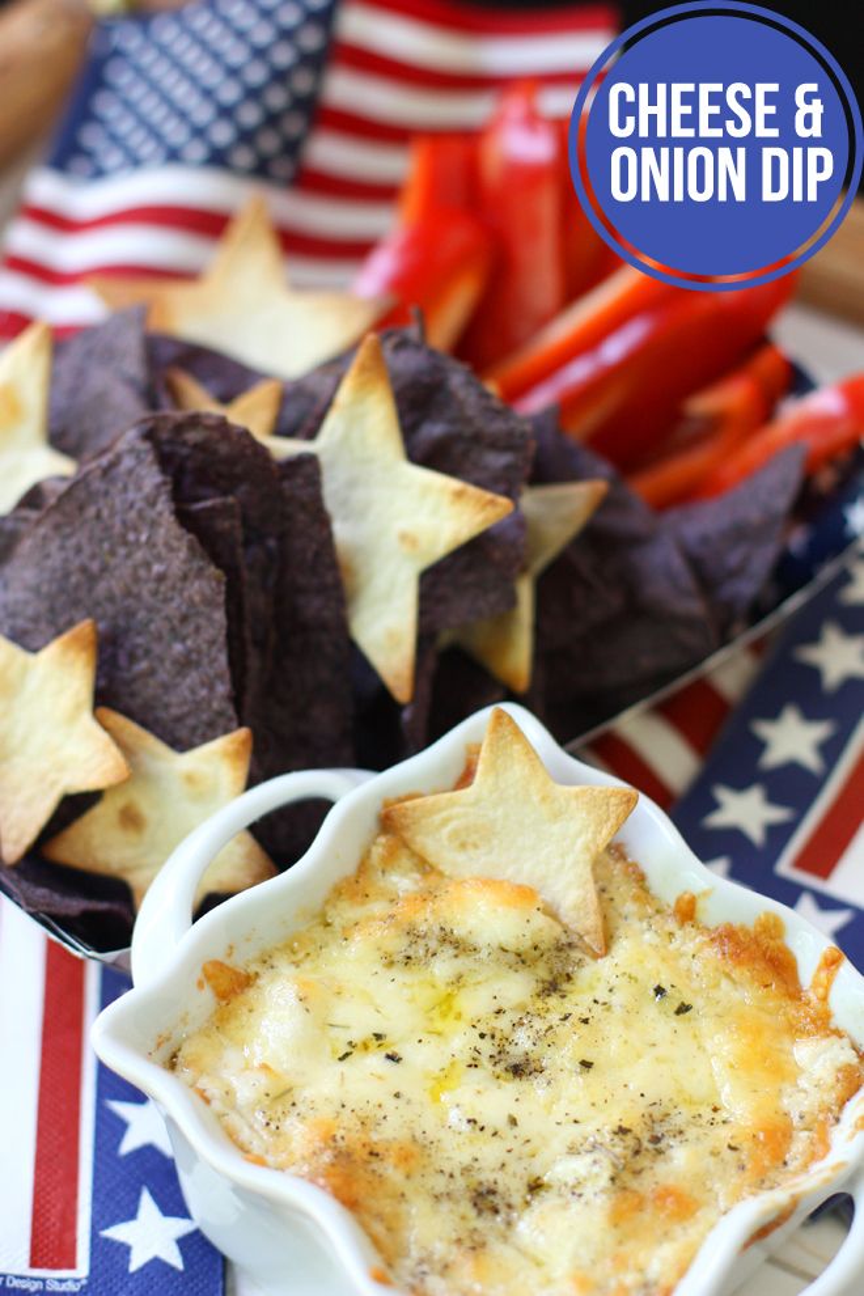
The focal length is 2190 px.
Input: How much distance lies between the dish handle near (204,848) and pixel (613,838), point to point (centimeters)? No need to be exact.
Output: 6
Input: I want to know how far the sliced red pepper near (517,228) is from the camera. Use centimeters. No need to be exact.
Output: 45
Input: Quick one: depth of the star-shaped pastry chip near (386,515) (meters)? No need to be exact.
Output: 0.36
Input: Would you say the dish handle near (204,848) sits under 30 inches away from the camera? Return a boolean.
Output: true
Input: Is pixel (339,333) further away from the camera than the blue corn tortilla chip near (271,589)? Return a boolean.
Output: true
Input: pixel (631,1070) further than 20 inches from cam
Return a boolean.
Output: false
